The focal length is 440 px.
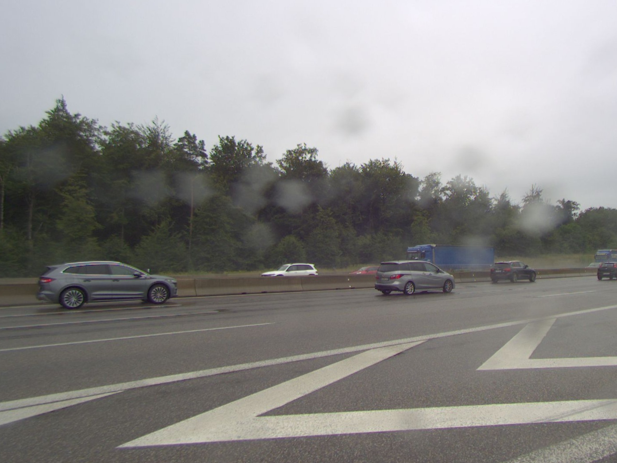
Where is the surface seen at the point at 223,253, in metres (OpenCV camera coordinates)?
(-12.96, 3.33, 69.63)

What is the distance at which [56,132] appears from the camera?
71234 millimetres

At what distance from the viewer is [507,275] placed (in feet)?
104

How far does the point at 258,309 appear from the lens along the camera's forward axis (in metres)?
13.2

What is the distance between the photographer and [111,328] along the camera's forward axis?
16.4 meters

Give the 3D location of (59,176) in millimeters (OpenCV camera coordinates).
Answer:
(-40722, -8677, 77081)

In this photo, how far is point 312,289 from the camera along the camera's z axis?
25.4m

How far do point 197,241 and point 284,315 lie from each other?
62748mm

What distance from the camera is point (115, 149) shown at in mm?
82181

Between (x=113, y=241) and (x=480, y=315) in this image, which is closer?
(x=480, y=315)

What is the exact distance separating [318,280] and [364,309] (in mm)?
13456

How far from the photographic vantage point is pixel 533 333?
767cm

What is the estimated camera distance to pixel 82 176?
7969 centimetres

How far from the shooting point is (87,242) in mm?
62862

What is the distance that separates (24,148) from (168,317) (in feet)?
273

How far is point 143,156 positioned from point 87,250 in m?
26.2

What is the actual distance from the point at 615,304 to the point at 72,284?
17.7 metres

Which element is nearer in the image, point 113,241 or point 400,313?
point 400,313

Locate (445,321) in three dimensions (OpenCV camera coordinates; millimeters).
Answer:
(3066, 1939, 9437)

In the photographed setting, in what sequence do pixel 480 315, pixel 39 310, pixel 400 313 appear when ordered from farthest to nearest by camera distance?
1. pixel 39 310
2. pixel 400 313
3. pixel 480 315

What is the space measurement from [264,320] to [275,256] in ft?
223

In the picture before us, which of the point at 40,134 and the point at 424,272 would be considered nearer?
the point at 424,272

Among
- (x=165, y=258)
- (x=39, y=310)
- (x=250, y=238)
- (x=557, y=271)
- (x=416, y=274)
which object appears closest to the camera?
(x=39, y=310)
